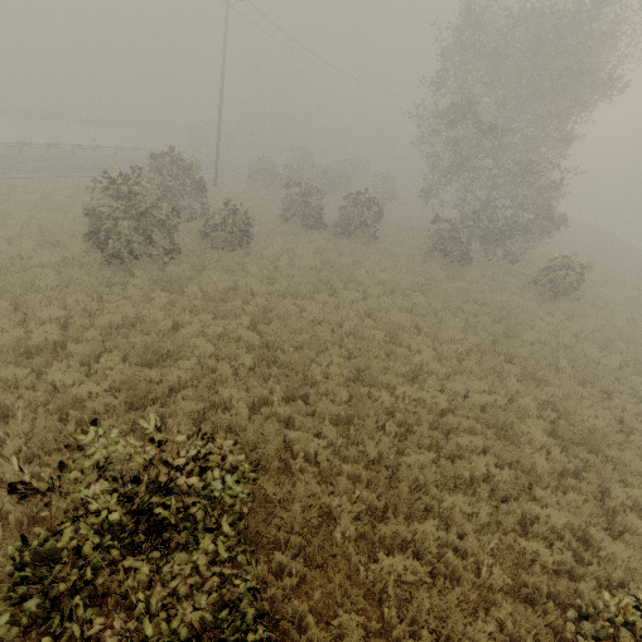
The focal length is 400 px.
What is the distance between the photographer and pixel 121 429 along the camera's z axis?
790cm

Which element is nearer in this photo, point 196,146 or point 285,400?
point 285,400

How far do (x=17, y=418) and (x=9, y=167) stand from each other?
81.1 feet

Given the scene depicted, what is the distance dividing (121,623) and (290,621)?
2.71m

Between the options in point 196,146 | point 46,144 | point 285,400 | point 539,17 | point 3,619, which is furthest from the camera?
point 196,146

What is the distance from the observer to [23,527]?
574 cm

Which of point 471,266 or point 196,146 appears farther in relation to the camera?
point 196,146

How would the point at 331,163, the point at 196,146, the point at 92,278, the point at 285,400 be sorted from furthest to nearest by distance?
the point at 331,163 → the point at 196,146 → the point at 92,278 → the point at 285,400

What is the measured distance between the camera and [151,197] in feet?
46.8

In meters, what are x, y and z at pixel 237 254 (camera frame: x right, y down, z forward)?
(-3.57, -2.86, 17.63)

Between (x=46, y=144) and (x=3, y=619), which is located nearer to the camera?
(x=3, y=619)

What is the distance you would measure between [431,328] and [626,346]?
776 cm

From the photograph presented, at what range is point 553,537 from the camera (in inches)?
271

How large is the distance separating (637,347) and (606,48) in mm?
14544

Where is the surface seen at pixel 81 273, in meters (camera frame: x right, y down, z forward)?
(-7.82, -1.55, 13.49)

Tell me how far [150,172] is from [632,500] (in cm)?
2160

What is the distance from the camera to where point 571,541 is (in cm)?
700

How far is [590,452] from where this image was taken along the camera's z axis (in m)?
9.38

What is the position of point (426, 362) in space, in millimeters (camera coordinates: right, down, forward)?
(3154, 1248, 11855)

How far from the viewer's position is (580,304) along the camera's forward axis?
18.8m

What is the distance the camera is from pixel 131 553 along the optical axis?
425cm

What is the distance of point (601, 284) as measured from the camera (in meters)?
23.7
